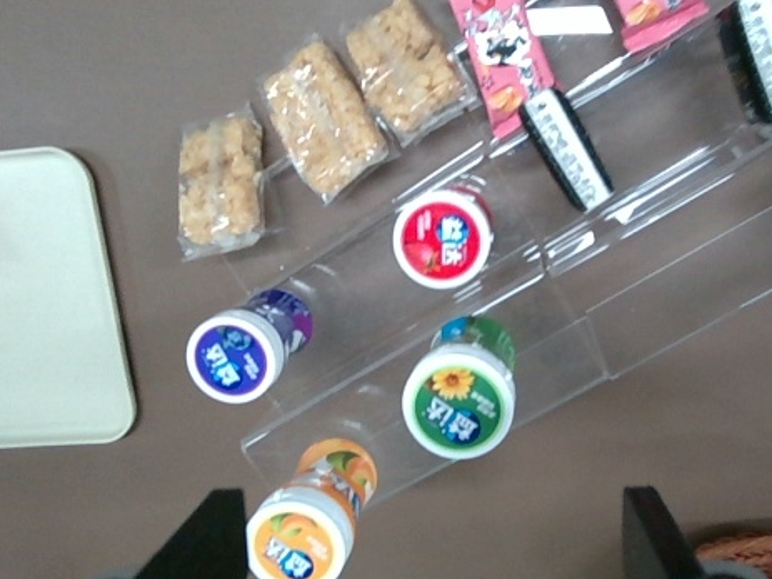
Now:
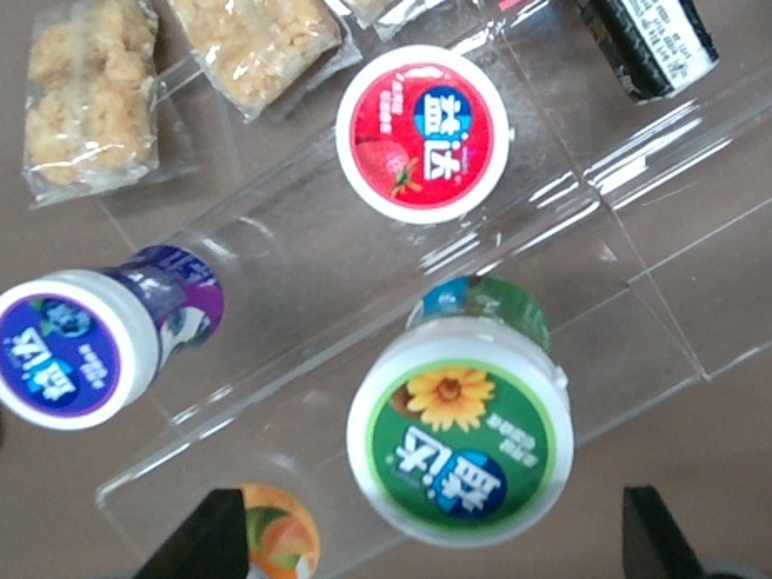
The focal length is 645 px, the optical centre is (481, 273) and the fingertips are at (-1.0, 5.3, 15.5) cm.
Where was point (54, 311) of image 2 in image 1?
[230, 334]
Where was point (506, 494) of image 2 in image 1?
[480, 432]
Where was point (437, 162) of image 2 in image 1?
[449, 255]
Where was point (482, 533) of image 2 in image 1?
[468, 450]
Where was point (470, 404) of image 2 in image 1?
[462, 387]
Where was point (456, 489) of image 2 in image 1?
[455, 429]
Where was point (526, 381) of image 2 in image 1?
[489, 376]
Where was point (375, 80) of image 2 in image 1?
[416, 210]
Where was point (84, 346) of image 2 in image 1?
[246, 354]
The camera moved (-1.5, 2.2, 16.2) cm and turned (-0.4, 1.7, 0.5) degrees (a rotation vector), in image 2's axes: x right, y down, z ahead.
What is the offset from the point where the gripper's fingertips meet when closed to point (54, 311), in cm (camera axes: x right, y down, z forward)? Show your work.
In image 1: (230, 334)
Lens distortion: small
Without the rotation = (230, 334) rotated by (0.4, -1.7, -0.5) degrees = (208, 332)
Disparity in x = 208 - 54 = 154 px
Pixels from centre = 208 - 481 = -273 px
Depth = (focal length * move right - pixels from centre * move ahead) / disparity = (645 * (-1.5) - (-273) * 16.2) / 154 = (-967.5 - (-4422.6)) / 154 = 3455.1 / 154 = 22.4 cm
Right of the camera: about -15.0 cm
Down from the camera: about 1.3 cm
Offset = (right, down, depth) - fingertips = (-15.0, 1.3, 22.4) - (-1.0, 5.3, 15.5) = (-14.0, -4.0, 6.9) cm
Would the fingertips close on that exact spot? no
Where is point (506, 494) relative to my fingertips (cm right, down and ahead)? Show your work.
In image 1: (480, 432)
Lens distortion: small
Without the rotation = (480, 432) rotated by (0.4, -1.7, -0.5) degrees = (462, 427)
Disparity in y = 427 - 494 = -67 px
Pixels from centre = 427 - 273 = 154 px
Depth = (focal length * move down - pixels from centre * move ahead) / disparity = (645 * 2.2 - 154 * 16.2) / (-67) = (1419 - 2494.8) / (-67) = -1075.8 / (-67) = 16.1 cm
Right of the camera = (x - centre x) * depth / focal length = (506 - 481) * 16.1 / 645 = 0.6 cm
Down from the camera = (y - centre y) * depth / focal length = (494 - 273) * 16.1 / 645 = 5.5 cm
Offset = (right, down, depth) - fingertips = (0.6, 5.5, 16.1) - (-1.0, 5.3, 15.5) = (1.6, 0.2, 0.6) cm
Would the fingertips close on that exact spot? yes
